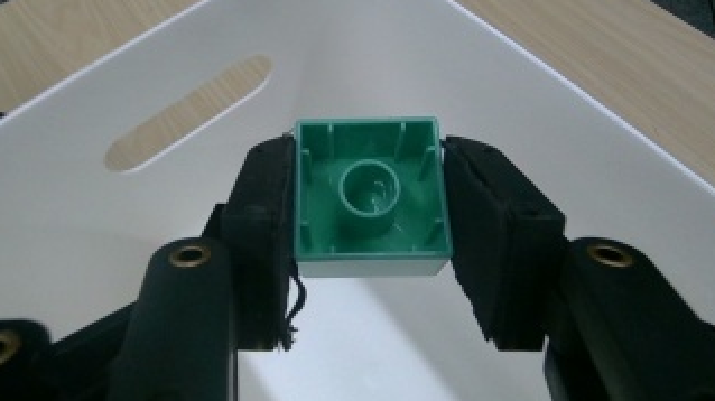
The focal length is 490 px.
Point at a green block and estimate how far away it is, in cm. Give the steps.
Position in the image: (370, 216)
Endpoints: (373, 119), (373, 274)
Apparent size = 274 - 119 = 155 px
Real size ≈ 3.1 cm
Depth = focal length × real size / apparent size = 490 × 3.1 / 155 = 9.8 cm
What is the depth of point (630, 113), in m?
0.319
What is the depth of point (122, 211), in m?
0.222
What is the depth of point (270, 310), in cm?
7.5
